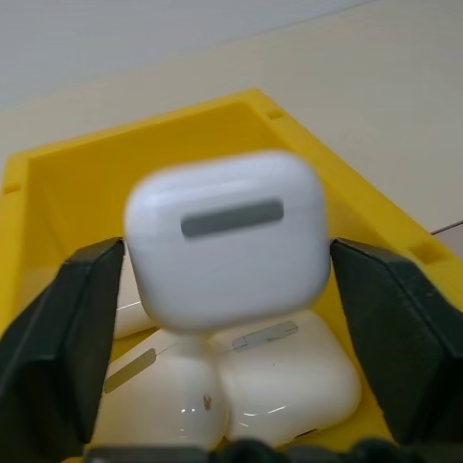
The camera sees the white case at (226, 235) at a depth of 0.09 m.
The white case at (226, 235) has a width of 0.05 m.
